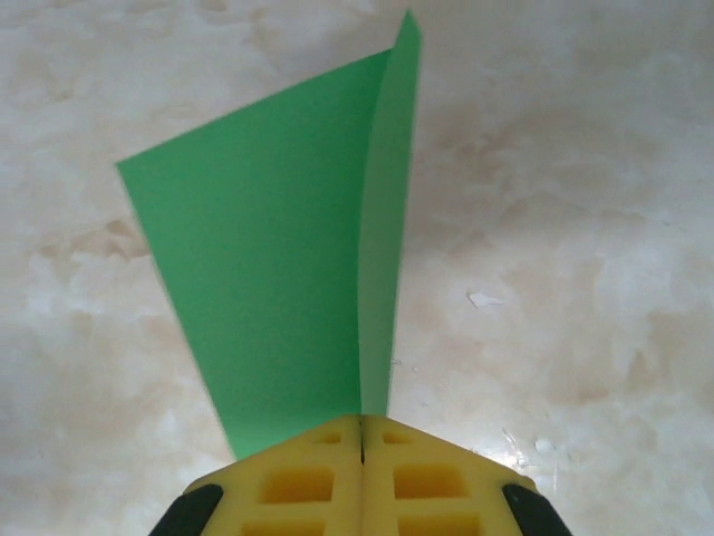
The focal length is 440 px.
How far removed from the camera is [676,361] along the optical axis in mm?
195

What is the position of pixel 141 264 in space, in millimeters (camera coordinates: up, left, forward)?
(4, 104, 211)

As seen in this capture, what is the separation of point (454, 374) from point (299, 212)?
0.13 m

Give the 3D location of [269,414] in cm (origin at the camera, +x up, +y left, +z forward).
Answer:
(-3.8, 2.4, 11.9)

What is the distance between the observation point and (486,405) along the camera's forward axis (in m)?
0.20

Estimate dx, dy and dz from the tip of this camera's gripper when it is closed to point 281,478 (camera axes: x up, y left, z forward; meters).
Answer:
(0.002, 0.013, -0.022)

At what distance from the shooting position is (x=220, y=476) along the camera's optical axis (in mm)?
67

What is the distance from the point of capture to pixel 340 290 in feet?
0.35

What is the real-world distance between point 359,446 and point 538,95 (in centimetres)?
18.3

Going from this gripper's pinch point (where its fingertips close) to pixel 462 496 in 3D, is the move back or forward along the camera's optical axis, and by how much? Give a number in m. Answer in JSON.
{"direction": "back", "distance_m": 0.028}

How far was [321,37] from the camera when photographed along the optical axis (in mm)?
203

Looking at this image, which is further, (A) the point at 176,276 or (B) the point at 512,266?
(B) the point at 512,266

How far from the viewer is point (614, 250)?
0.644 ft

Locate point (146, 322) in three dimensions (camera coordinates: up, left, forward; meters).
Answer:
(-0.024, 0.102, 0.211)

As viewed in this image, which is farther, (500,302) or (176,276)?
(500,302)

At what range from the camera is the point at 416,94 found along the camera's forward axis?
20.1cm

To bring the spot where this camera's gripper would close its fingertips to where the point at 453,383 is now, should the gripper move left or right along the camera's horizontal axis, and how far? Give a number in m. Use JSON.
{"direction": "right", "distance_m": 0.044}

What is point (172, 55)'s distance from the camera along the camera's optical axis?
0.21 metres

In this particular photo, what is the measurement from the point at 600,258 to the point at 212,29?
21.0 cm

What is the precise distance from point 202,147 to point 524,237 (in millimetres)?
146

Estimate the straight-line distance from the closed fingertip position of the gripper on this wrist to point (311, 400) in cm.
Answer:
2.5

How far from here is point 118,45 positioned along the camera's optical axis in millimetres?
210

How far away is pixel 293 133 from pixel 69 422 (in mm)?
199

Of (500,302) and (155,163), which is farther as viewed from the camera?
(500,302)

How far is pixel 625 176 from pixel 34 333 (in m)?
0.29
